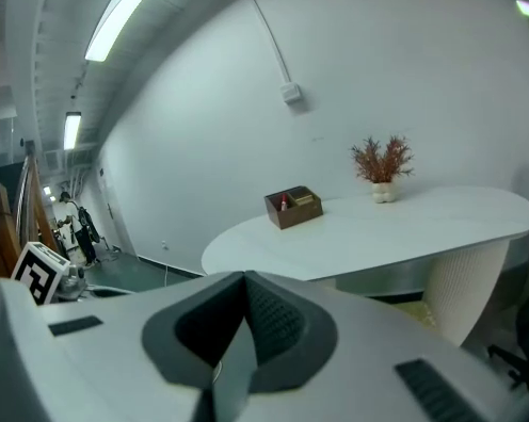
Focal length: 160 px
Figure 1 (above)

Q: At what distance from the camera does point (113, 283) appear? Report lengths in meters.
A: About 1.72 m.
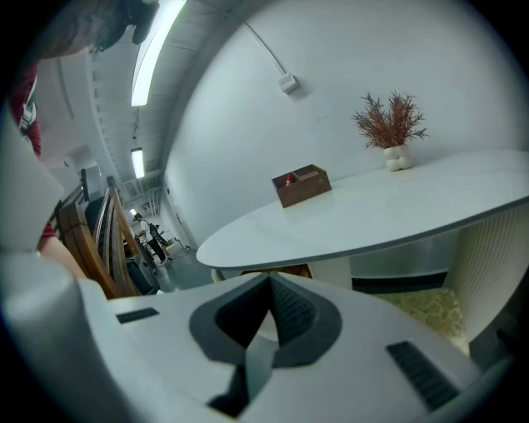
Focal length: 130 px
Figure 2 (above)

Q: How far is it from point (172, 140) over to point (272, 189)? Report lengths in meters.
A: About 2.25 m.
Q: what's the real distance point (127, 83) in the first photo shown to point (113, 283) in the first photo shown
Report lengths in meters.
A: About 2.89 m.
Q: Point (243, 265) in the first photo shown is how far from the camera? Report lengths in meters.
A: About 0.46 m.
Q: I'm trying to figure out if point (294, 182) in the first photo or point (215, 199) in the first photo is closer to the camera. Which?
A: Point (294, 182) in the first photo.
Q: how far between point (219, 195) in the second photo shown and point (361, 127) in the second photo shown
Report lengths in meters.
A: About 1.33 m.
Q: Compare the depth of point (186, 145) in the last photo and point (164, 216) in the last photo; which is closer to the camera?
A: Point (186, 145) in the last photo.
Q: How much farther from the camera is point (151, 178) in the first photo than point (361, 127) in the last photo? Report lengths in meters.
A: 1.12 m.
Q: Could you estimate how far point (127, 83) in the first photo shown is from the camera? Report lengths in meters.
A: About 1.21 m.
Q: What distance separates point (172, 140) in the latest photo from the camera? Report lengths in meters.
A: About 1.78 m.
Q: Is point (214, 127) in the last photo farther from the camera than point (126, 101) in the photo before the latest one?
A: No.
